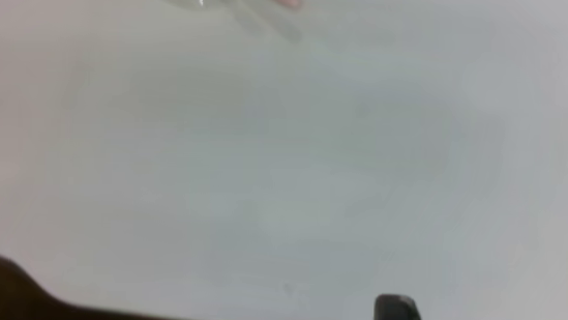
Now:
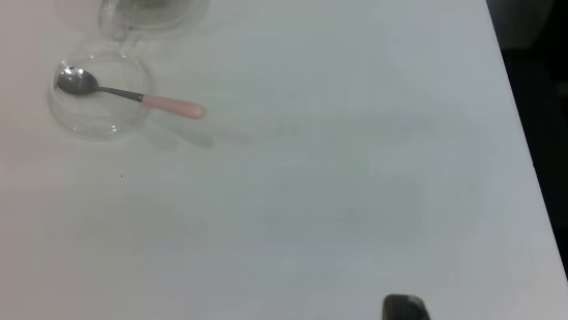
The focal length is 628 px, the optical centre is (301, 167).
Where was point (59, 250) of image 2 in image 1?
[131, 114]
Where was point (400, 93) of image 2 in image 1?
[510, 25]
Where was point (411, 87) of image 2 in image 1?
[523, 20]
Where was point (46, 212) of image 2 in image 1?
[123, 73]
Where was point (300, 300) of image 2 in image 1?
[357, 219]
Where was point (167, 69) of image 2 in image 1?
out of view
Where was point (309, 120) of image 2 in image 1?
[406, 34]
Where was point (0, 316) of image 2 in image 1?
[65, 167]
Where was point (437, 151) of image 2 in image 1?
[534, 97]
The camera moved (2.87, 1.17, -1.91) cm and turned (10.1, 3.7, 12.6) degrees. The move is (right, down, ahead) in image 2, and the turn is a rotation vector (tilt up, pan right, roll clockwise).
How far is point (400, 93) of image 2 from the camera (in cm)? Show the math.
In image 1: (510, 25)
Lens distortion: small
With the camera's turn undone = (510, 25) rotated by (-10.1, -3.7, -12.6) degrees = (438, 103)
Shift in x = 438 - 400 = 38 px
Pixels from centre = 438 - 301 = 137 px
Depth = (focal length · move right - pixels from centre · move ahead) / shift = (628 · 2.87 - 137 · (-1.91)) / 38 = (1802.36 - (-261.67)) / 38 = 2064.03 / 38 = 54.3 cm
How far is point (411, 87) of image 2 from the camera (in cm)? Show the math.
In image 1: (523, 20)
Lens distortion: small
With the camera's turn undone = (523, 20) rotated by (-10.1, -3.7, -12.6) degrees = (449, 96)
Shift in x = 449 - 411 = 38 px
Pixels from centre = 449 - 301 = 148 px
Depth = (focal length · move right - pixels from centre · move ahead) / shift = (628 · 2.87 - 148 · (-1.91)) / 38 = (1802.36 - (-282.68)) / 38 = 2085.04 / 38 = 54.9 cm
